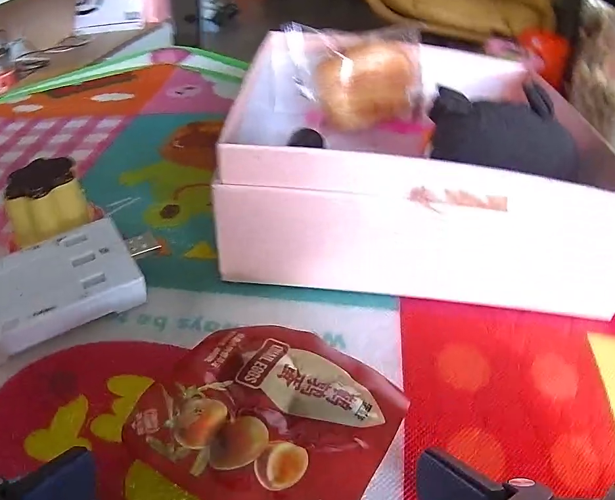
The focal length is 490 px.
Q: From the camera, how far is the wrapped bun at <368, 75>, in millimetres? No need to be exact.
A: Around 291 millimetres
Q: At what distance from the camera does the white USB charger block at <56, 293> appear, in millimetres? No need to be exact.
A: Around 181 millimetres
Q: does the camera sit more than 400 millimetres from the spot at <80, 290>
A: No
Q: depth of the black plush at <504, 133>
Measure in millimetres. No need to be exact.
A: Around 221 millimetres
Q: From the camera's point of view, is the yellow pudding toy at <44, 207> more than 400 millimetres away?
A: No
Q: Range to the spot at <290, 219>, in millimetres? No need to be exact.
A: Around 195 millimetres
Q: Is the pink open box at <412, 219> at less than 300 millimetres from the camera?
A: Yes
